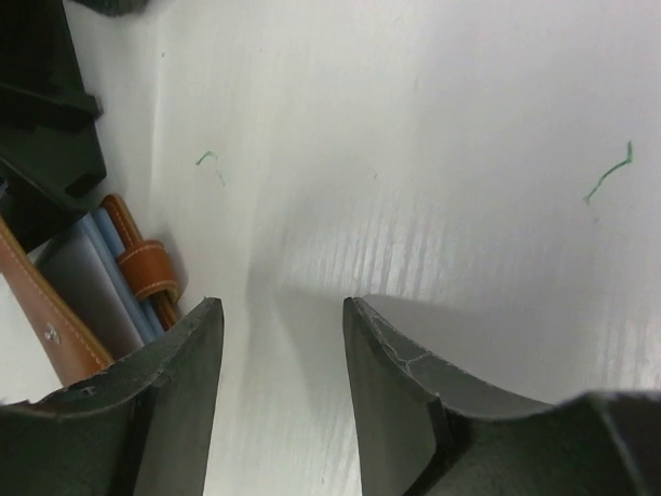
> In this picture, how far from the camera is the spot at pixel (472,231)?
approximately 139 millimeters
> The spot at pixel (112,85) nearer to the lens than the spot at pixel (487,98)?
no
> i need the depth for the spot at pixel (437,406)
approximately 64 millimeters
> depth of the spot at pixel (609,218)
approximately 124 millimeters
